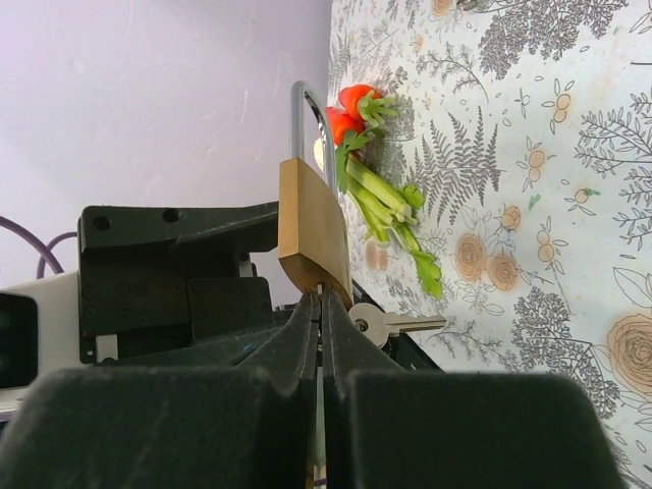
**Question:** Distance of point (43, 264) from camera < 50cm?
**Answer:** No.

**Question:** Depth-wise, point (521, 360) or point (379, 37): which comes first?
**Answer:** point (521, 360)

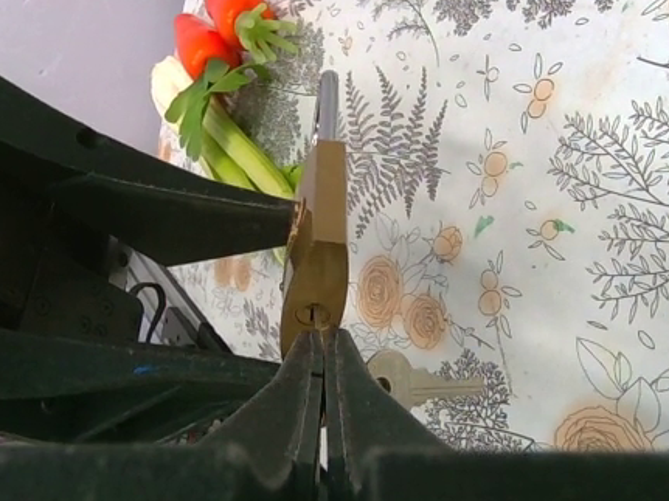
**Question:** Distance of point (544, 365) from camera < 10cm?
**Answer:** No.

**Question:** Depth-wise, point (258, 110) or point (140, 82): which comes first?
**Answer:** point (258, 110)

